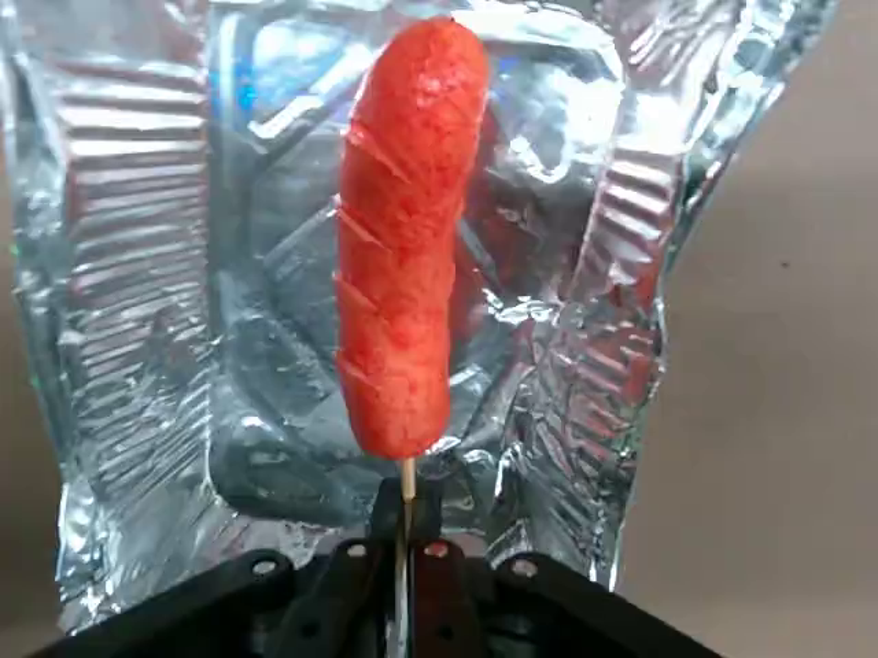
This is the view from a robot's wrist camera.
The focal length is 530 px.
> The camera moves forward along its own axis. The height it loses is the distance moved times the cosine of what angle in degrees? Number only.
19
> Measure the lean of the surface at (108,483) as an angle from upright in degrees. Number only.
48
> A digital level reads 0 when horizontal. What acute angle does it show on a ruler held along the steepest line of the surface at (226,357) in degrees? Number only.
6
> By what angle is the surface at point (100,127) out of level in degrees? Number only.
40
